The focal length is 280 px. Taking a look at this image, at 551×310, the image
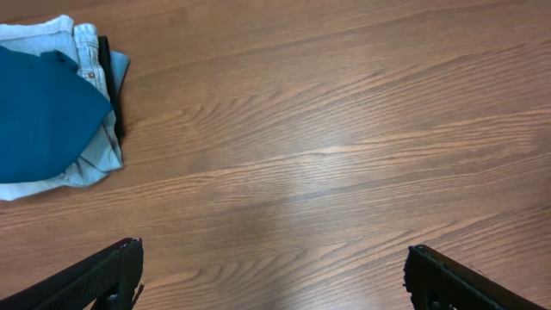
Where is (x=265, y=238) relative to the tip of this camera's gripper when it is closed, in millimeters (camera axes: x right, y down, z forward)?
(-17, 106, 379)

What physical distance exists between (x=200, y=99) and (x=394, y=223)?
0.41 m

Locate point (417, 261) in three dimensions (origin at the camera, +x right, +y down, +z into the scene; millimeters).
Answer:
(45, 34, 90)

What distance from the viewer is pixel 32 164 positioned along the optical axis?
36.8cm

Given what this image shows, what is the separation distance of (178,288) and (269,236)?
17.6cm

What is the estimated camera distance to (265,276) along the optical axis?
18.28 inches

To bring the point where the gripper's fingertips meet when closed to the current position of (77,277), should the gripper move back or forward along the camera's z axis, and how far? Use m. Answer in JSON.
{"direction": "back", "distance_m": 0.030}

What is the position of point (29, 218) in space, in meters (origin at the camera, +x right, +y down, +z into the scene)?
(-0.442, 0.112, 0.496)

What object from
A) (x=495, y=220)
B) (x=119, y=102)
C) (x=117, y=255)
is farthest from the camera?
(x=119, y=102)

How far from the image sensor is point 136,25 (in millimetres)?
547

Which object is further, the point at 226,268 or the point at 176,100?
the point at 176,100

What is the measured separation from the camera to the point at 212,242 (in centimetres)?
47.6

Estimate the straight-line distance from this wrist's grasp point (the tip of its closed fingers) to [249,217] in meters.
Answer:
0.39

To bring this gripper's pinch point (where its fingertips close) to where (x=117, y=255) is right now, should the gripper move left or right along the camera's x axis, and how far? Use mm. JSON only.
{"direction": "left", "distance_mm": 46}

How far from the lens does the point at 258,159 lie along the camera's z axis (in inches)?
19.49

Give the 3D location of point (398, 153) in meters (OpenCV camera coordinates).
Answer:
(0.212, -0.003, 0.486)

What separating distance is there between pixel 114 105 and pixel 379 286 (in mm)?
543

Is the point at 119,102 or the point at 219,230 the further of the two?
the point at 119,102

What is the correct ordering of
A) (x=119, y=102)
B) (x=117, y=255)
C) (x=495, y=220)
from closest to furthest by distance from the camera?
(x=117, y=255) < (x=495, y=220) < (x=119, y=102)

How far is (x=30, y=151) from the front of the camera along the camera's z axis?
1.181ft

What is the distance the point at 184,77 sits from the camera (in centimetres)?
52.6

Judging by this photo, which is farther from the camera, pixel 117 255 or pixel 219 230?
pixel 219 230

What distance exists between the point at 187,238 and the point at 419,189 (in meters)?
0.41

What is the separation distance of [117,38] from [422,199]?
0.64 metres

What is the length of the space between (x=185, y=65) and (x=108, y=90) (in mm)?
141

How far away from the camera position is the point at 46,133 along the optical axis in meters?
0.36

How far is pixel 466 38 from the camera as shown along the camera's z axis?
514mm
